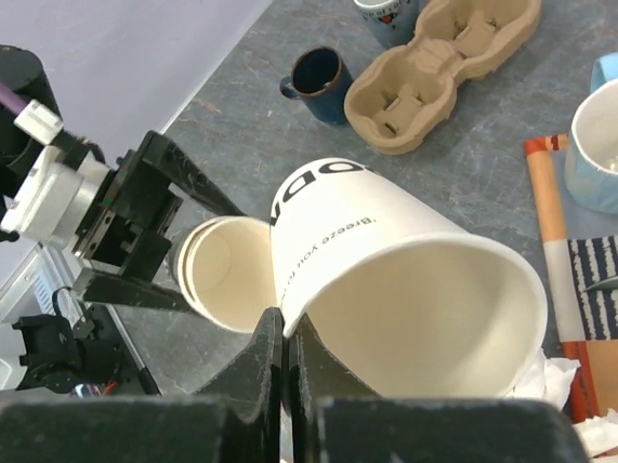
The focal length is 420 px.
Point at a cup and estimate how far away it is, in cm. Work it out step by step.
Position in the image: (604, 151)
Endpoints: (603, 56), (603, 211)
Size in pixels = 211 - 56 = 155 px
Physical size ≈ 12.3 cm
Depth = focal length * physical size / size in pixels = 420 * 12.3 / 155 = 33.3 cm
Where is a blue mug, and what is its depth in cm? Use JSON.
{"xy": [323, 73], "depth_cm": 52.0}
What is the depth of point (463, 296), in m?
0.16
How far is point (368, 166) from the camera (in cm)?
51.5
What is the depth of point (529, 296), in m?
0.13
